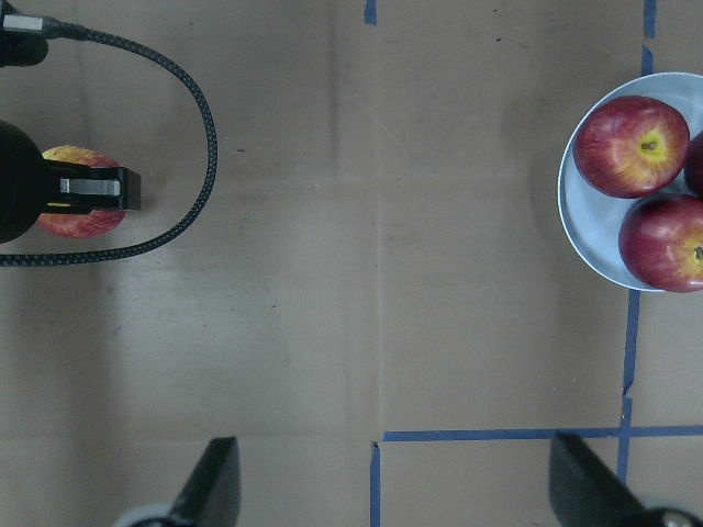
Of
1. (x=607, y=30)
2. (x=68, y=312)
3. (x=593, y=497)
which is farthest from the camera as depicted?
(x=68, y=312)

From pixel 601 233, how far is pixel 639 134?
0.335 feet

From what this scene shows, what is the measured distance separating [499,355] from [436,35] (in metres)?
0.29

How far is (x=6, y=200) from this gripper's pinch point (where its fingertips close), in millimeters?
237

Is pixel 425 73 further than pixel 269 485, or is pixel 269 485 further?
pixel 269 485

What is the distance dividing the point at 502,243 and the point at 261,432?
0.936 ft

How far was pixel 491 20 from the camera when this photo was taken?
428mm

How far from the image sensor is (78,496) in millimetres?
492

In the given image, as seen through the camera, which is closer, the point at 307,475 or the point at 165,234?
the point at 165,234

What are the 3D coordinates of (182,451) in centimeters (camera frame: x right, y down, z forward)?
(-16.8, 18.4, 48.5)

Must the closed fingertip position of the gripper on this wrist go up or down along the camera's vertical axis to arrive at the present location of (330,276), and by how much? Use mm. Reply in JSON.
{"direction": "up", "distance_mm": 45}

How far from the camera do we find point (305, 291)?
1.517 ft

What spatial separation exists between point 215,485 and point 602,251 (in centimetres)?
41.7

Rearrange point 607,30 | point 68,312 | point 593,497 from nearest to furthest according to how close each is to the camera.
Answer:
1. point 593,497
2. point 607,30
3. point 68,312

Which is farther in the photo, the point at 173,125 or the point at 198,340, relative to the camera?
the point at 198,340

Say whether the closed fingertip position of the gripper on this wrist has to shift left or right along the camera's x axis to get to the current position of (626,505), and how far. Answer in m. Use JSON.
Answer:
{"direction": "right", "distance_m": 0.048}

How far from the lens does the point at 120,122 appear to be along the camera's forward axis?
440mm

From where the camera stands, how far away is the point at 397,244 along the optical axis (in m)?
0.46

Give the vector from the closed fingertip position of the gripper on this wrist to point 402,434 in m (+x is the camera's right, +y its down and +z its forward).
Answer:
(0.031, 0.105, 0.322)

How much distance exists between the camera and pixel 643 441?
0.48 m

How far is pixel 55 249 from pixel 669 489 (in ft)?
2.04

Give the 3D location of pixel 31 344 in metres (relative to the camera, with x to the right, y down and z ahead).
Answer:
(-0.303, 0.078, 0.469)

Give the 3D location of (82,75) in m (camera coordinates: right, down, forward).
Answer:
(-0.236, -0.159, 0.434)

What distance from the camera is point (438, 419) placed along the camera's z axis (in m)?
0.48

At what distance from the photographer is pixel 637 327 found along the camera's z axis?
46.7cm

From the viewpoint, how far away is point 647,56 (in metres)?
0.43

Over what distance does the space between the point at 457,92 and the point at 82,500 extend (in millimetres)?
522
